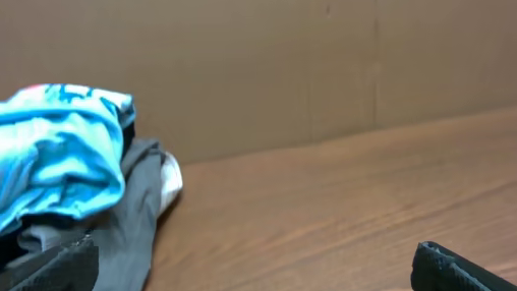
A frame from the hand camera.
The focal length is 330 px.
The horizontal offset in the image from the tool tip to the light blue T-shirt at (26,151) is 19.8 centimetres left.
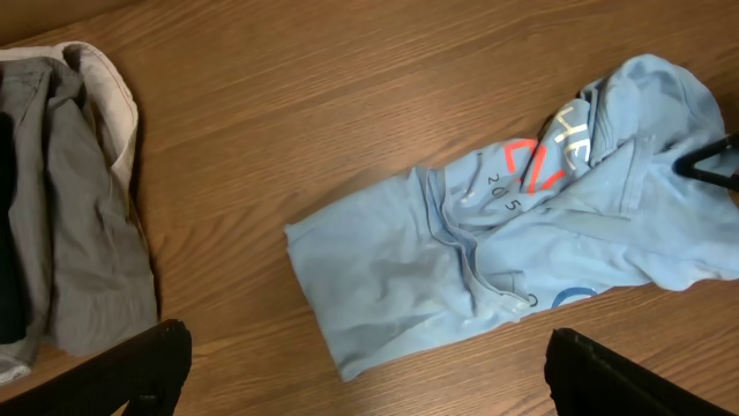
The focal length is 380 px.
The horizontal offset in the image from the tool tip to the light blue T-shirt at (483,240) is 11.3 centimetres right.
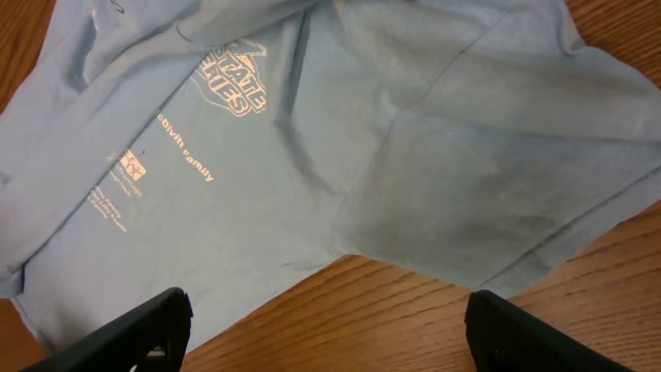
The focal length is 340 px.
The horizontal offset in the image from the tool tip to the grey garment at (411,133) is 5.1 centimetres right.
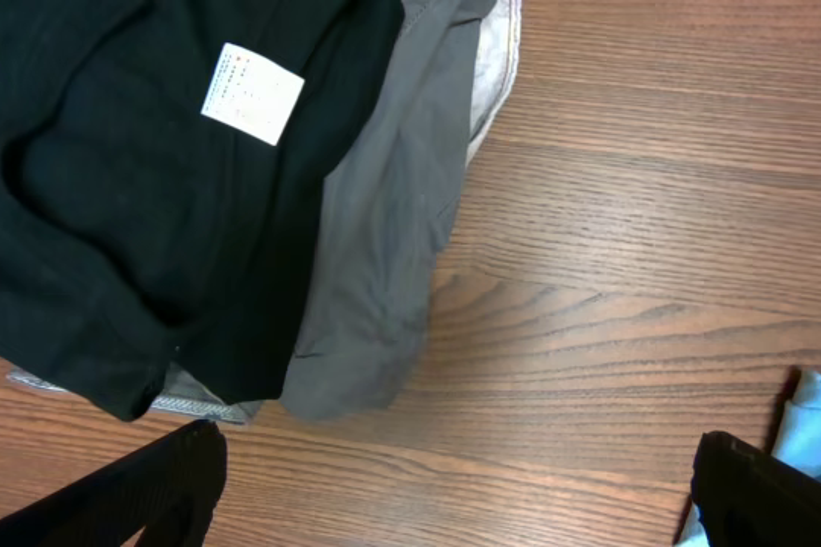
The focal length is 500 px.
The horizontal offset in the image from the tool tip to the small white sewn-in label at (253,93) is 7.3 centimetres left.
